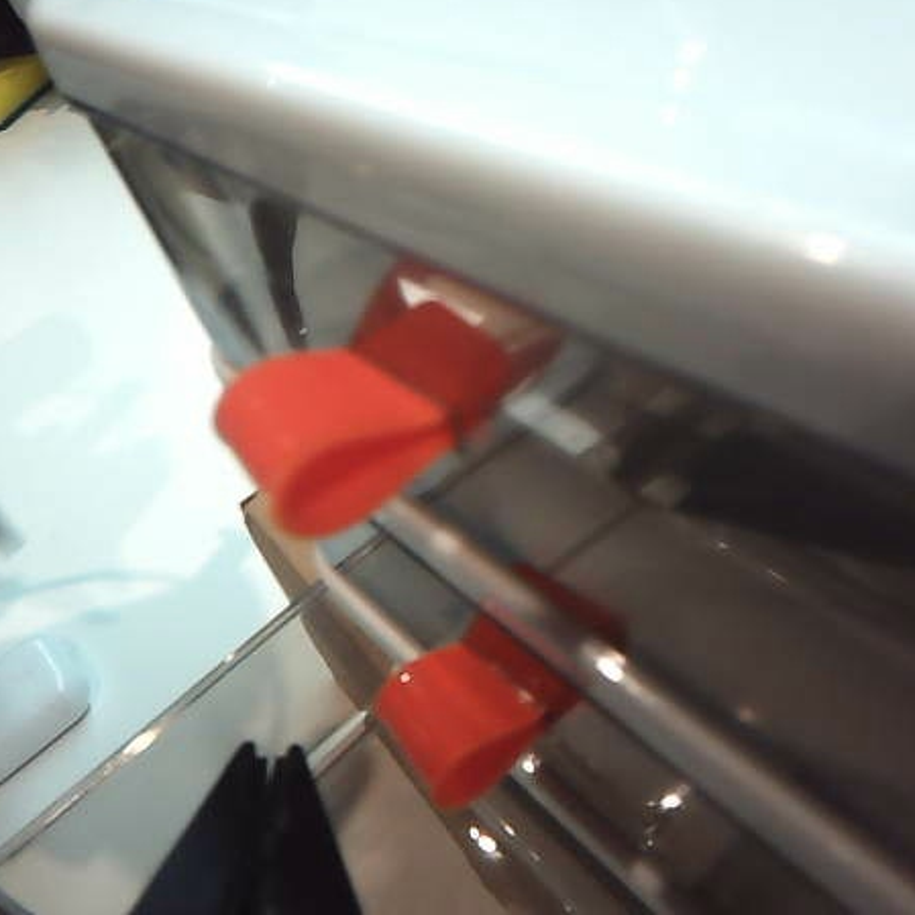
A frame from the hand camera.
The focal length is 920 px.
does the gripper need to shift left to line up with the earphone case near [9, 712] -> yes
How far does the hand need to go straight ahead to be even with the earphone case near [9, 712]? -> about 7.3in
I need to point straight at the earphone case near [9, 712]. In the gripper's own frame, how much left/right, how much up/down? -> left by 5.2in and down by 8.0in
